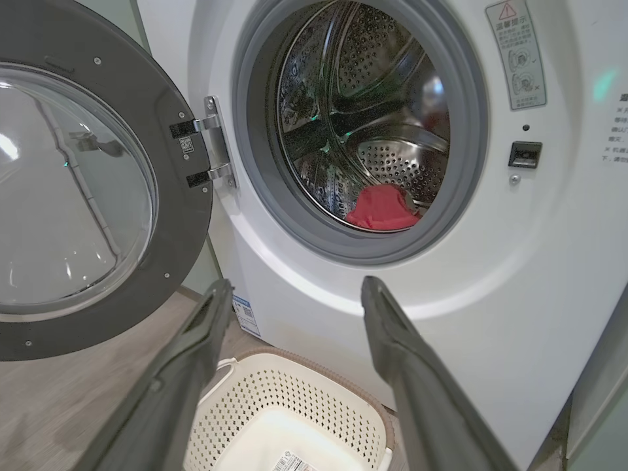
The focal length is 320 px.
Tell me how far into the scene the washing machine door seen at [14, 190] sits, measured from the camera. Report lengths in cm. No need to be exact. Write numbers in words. Thirty-four centimetres.
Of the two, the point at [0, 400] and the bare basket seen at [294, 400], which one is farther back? The point at [0, 400].
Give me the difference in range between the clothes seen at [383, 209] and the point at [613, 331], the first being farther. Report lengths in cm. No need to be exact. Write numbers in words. Twenty-two centimetres.
